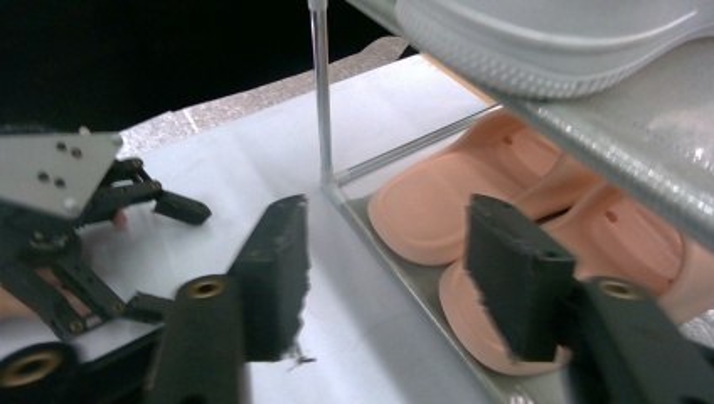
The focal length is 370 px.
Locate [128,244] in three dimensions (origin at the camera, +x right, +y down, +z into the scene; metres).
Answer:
(-0.194, 0.037, 0.310)

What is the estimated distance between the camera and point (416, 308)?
272mm

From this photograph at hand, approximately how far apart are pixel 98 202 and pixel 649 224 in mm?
399

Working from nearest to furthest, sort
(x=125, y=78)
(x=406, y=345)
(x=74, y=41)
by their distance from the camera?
1. (x=406, y=345)
2. (x=74, y=41)
3. (x=125, y=78)

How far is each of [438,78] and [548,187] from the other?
0.229 meters

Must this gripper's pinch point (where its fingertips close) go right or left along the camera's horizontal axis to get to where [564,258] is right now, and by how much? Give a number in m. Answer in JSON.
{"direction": "right", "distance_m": 0.031}

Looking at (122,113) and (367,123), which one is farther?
(122,113)

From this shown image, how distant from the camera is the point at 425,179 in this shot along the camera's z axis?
0.307 metres

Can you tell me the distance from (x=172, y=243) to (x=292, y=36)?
1.096 m

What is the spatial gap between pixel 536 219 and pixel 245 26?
3.656ft

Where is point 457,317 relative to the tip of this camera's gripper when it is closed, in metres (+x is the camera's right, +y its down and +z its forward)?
(0.058, 0.070, 0.129)

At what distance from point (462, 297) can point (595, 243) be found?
116mm

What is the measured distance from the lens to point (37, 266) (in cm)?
21.3

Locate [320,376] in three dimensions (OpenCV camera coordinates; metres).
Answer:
(-0.024, 0.117, 0.245)

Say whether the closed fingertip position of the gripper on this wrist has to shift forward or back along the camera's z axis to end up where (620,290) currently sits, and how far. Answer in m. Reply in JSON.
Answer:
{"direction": "back", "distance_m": 0.045}

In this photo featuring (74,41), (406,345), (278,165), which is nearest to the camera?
(406,345)

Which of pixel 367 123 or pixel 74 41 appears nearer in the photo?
pixel 367 123

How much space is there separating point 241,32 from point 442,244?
43.93 inches

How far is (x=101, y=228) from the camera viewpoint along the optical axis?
0.320 meters

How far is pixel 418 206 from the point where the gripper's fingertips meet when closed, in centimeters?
18.1

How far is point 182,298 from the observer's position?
2.56 inches

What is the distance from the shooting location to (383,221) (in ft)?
0.944

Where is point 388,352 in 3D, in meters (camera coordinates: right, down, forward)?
(0.022, 0.105, 0.253)

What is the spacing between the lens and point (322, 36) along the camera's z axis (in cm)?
23.4

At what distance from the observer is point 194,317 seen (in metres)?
0.061

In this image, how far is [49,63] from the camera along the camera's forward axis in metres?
0.900

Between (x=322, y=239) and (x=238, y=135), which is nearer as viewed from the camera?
(x=322, y=239)
